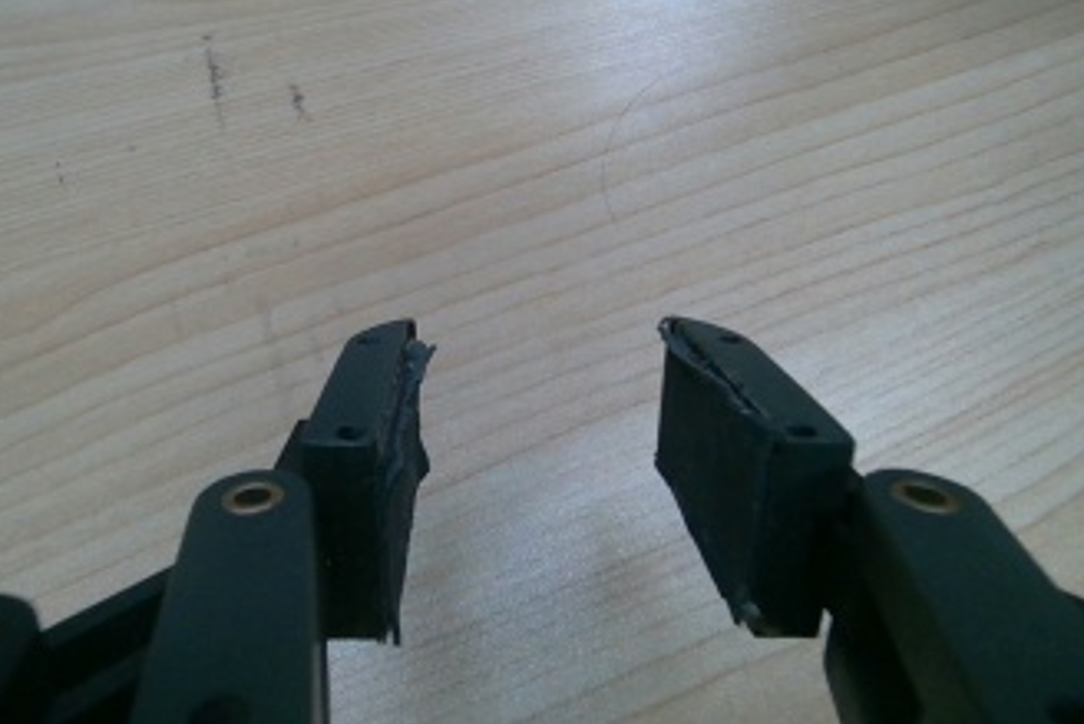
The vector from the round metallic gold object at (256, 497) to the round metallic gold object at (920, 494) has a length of 81 millimeters.
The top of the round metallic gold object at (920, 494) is 47 millimeters above the table.
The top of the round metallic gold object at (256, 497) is 46 millimeters above the table.
